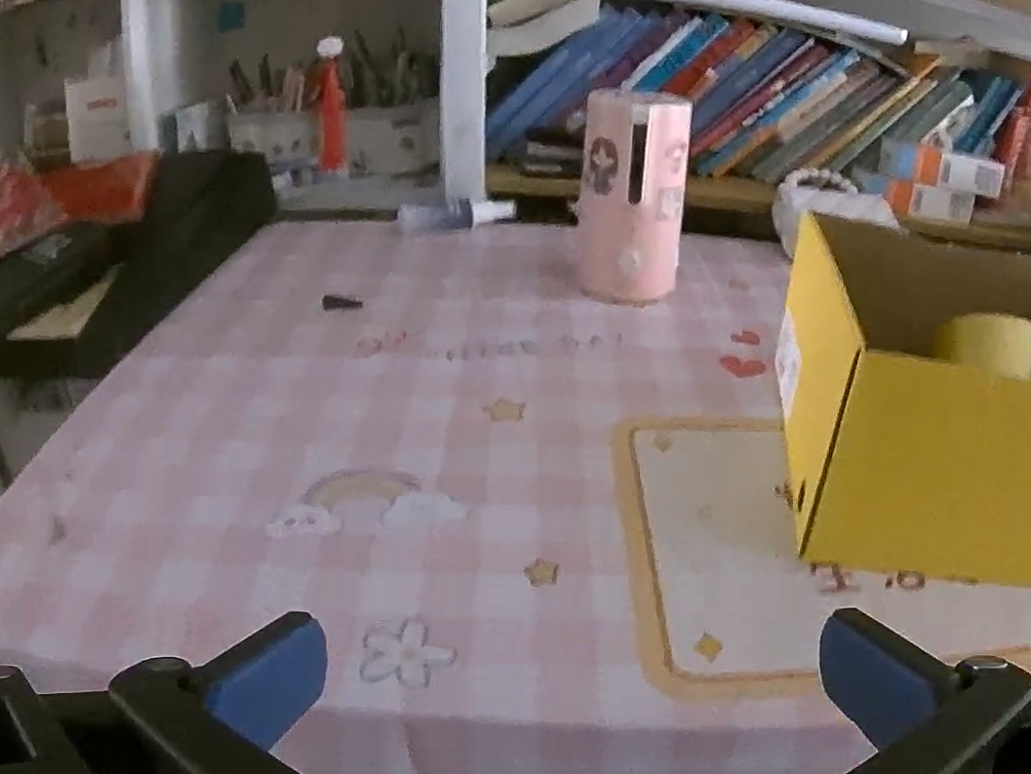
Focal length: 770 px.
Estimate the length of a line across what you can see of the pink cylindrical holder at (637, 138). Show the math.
Actual size ≈ 8.1 cm
Opposite edges: (581, 193), (682, 202)
Apparent size = √((682 − 581)² + (202 − 193)²) = 101 px
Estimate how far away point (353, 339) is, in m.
0.547
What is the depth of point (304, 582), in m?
0.341
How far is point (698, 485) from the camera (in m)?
0.422
